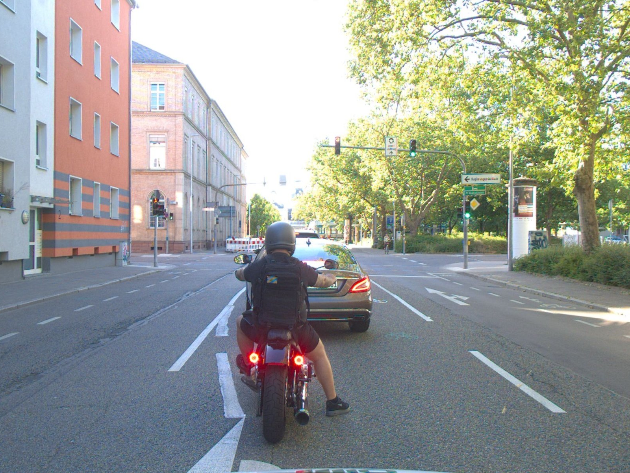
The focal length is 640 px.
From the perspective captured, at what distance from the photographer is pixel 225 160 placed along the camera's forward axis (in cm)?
7221

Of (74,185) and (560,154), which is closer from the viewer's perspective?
(560,154)

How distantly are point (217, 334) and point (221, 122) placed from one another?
61101 mm

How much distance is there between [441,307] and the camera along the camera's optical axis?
13.8m

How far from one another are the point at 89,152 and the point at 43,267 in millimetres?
5417

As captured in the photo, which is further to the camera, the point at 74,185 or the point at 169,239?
the point at 169,239

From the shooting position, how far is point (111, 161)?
28.2 m

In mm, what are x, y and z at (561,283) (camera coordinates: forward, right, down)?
(19949, 7708, 1391)

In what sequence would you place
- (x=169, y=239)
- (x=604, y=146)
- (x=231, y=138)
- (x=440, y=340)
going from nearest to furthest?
(x=440, y=340) → (x=604, y=146) → (x=169, y=239) → (x=231, y=138)

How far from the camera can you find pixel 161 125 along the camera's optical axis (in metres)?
48.1

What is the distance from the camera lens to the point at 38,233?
21.4m

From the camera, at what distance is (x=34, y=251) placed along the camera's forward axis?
2116 cm

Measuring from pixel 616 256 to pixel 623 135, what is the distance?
6.66 m

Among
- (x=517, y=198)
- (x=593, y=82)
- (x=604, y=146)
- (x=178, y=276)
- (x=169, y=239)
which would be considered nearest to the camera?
(x=593, y=82)

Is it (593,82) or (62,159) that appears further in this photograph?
(62,159)

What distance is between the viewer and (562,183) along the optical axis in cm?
2641

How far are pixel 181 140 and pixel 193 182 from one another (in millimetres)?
5729

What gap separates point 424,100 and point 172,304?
16579 mm

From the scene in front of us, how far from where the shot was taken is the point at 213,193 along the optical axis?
62.6m

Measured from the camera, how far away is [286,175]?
51985mm

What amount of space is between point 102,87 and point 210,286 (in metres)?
12.2

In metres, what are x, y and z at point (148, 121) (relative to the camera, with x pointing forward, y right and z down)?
(48.03, -12.61, -8.32)

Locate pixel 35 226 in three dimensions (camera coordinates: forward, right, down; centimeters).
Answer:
(2113, -932, -33)
